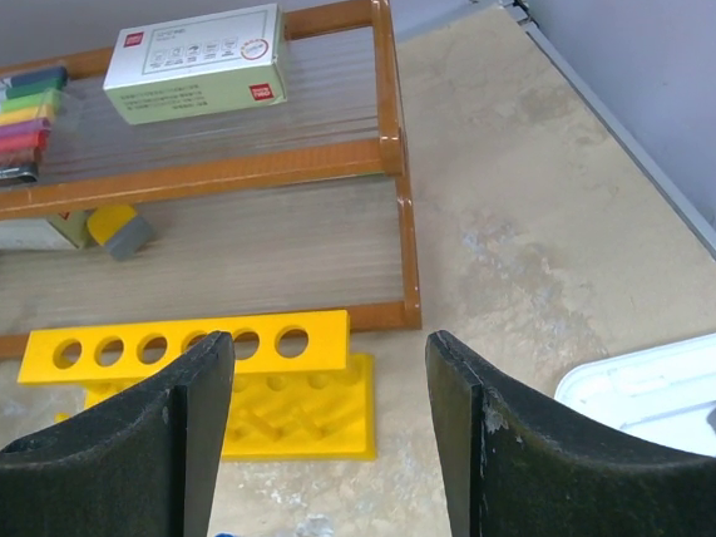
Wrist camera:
What depth does the camera see the yellow holed rack at pixel <295, 409> at? Measure in centimetres. Leave out the unit.
39.0
What depth does the camera see point <523, 458> at? Measure in centimetres. Leave out the unit.
7.5
What depth does the camera see point <498, 226> at? Measure in centimetres. Leave out the unit.
45.5
What depth does the camera see point <557, 30> at? Measure in centimetres. Leave out the unit.
57.0
